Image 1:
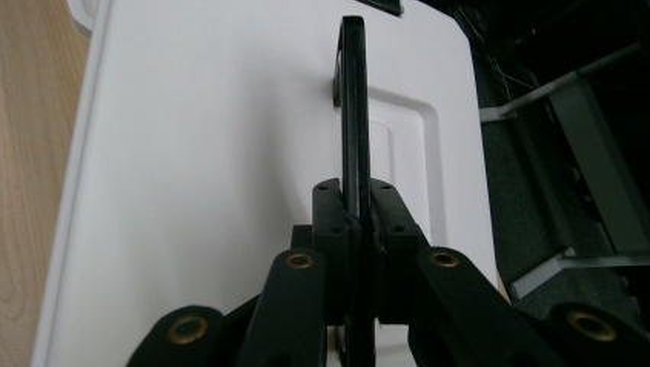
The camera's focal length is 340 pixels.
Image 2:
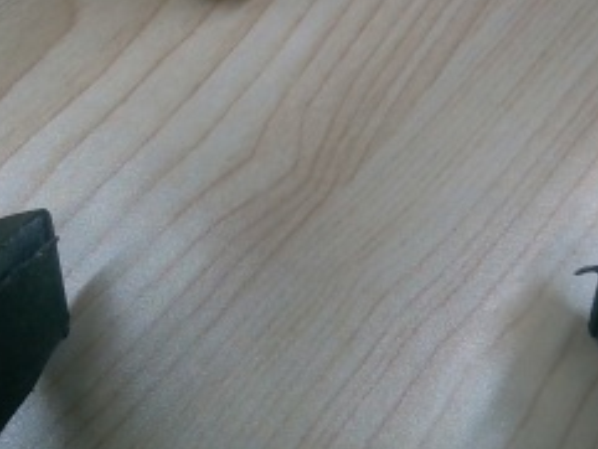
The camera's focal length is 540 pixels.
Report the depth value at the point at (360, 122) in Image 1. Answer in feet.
~0.3 feet.
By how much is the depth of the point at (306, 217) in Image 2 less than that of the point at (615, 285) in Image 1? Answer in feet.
5.3 feet.
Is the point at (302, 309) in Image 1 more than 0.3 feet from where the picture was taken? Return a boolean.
False
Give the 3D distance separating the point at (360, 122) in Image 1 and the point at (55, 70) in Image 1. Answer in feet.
~1.0 feet.
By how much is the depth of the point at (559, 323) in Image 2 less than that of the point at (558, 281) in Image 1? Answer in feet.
4.6 feet.
